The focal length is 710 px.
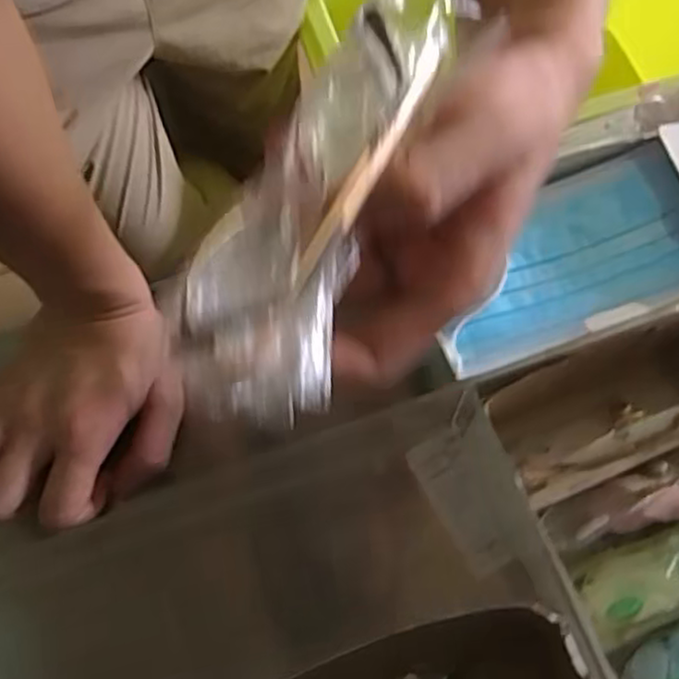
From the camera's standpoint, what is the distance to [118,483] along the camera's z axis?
398 mm

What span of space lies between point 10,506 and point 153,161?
1.255 ft

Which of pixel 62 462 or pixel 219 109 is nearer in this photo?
pixel 62 462

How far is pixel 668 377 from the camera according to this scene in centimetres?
40.8

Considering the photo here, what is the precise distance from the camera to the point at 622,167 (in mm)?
412

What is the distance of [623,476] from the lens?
37.1cm

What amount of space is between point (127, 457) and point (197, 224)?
40.8 centimetres

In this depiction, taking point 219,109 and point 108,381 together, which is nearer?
point 108,381

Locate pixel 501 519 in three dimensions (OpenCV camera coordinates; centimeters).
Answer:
(8.7, 9.7, 37.4)

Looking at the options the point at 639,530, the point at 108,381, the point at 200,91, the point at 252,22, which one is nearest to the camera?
the point at 639,530

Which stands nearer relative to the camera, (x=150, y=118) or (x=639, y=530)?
(x=639, y=530)

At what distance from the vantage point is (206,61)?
2.136ft

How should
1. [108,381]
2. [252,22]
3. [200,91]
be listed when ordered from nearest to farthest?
[108,381], [252,22], [200,91]

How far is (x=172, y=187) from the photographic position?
697mm

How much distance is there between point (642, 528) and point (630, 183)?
19.5 centimetres

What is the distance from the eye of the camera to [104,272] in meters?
0.38

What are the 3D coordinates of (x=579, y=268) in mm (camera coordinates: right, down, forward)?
(136, -40, 400)

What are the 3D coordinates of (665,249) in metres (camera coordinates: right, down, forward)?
(0.181, -0.049, 0.392)

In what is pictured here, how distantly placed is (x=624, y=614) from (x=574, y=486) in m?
0.07

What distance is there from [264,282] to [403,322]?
0.07m

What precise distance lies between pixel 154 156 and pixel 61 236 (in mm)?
348

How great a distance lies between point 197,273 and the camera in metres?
0.20

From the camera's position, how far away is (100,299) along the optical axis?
0.38 m
